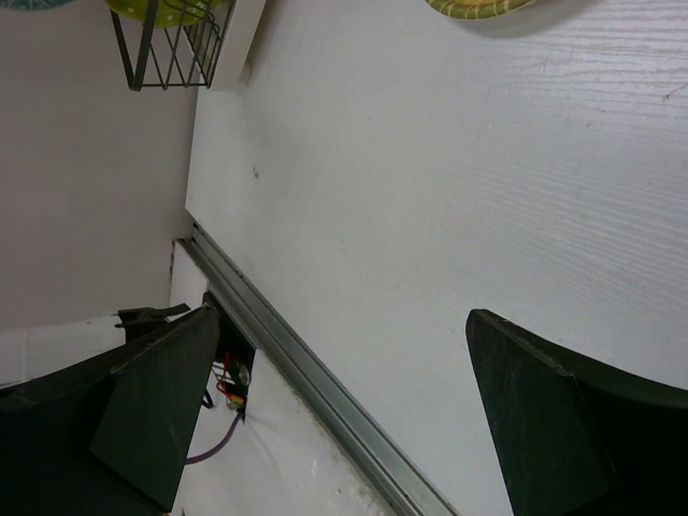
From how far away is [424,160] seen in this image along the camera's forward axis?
1.048 feet

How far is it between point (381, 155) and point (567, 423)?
0.987 feet

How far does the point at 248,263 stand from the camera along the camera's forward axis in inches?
22.57

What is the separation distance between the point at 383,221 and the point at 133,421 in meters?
0.284

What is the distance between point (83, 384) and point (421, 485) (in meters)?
0.313

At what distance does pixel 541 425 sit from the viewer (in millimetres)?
92

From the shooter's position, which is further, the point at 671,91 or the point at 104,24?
the point at 104,24

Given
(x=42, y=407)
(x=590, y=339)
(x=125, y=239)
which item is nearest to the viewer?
(x=42, y=407)

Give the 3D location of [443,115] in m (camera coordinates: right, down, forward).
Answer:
(0.074, -0.101, 0.304)

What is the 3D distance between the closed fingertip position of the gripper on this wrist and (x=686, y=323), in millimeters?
164

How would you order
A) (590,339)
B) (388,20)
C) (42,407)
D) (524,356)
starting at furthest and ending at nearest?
(388,20) > (590,339) > (524,356) > (42,407)

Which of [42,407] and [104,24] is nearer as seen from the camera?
[42,407]

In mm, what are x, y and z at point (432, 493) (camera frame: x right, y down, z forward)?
(70, 180, 318)

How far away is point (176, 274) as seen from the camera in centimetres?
84.1

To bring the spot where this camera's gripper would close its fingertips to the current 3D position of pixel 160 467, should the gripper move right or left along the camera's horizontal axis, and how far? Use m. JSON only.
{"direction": "left", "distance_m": 0.045}

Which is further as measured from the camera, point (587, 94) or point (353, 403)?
point (353, 403)

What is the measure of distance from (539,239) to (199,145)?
0.632 metres

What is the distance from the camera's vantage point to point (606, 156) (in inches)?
8.57

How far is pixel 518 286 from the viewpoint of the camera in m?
0.258

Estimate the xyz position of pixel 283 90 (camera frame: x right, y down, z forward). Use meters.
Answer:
(-0.066, -0.193, 0.492)

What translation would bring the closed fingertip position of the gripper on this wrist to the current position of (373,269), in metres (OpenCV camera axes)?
(0.029, -0.010, 0.218)

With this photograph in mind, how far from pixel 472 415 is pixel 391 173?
0.632ft

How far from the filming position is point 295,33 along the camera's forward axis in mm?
470

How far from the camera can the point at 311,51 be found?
0.444 metres

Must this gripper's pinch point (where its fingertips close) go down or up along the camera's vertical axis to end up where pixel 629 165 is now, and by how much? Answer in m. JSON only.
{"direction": "up", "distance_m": 0.066}

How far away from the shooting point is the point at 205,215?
0.712m

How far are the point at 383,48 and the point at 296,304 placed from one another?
27.2 cm
